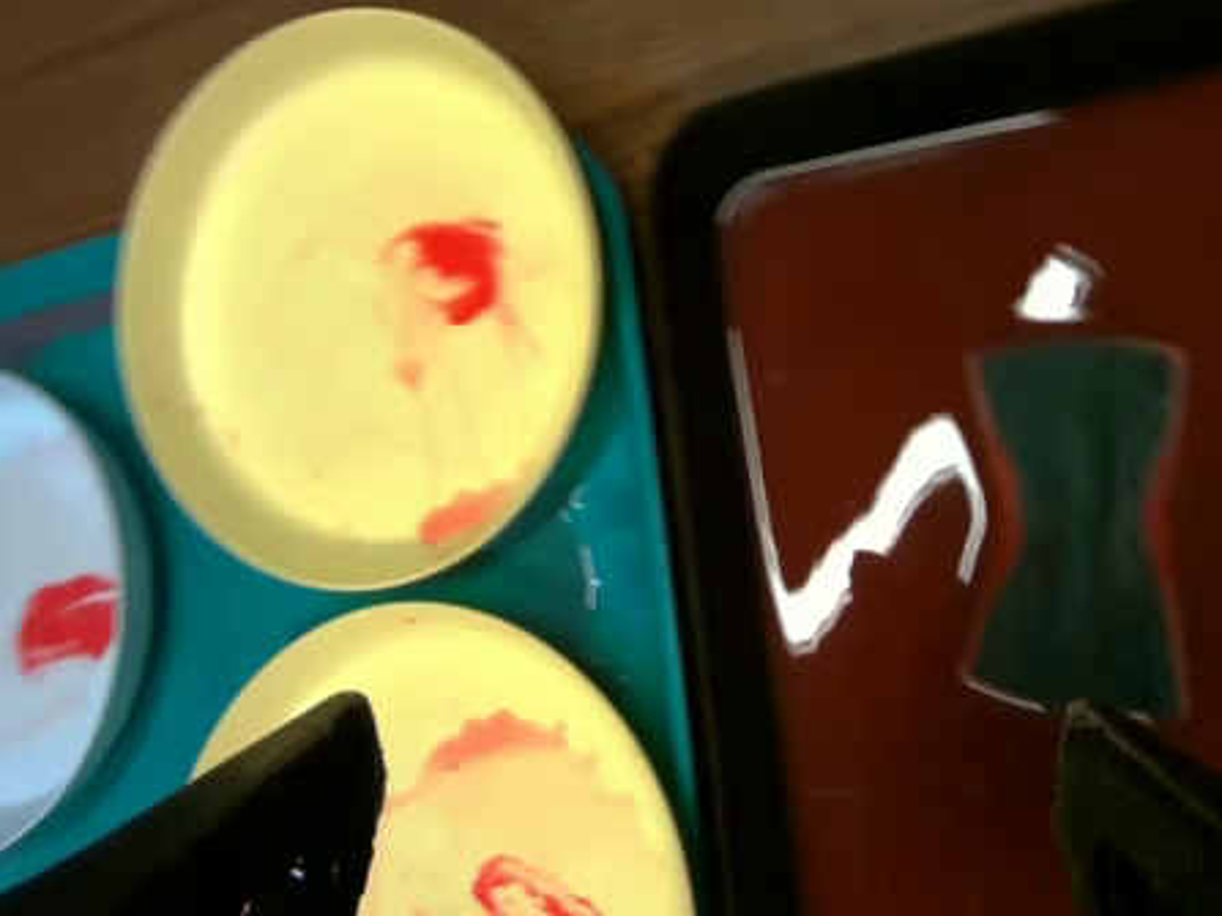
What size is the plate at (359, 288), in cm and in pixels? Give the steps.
True span ≈ 18.5 cm
Edge pixels: (359, 12), (359, 586)
Span in pixels = 586 − 12 = 574 px
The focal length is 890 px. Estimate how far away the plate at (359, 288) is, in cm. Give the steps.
Depth = focal length × true span ÷ span in pixels = 890 × 18.5 ÷ 574 = 28.7 cm
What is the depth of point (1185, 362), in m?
0.232
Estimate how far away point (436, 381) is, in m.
0.296
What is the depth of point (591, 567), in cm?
27.9
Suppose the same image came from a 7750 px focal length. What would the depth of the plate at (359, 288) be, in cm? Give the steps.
Depth = focal length × true span ÷ span in pixels = 7750 × 18.5 ÷ 574 = 249.8 cm
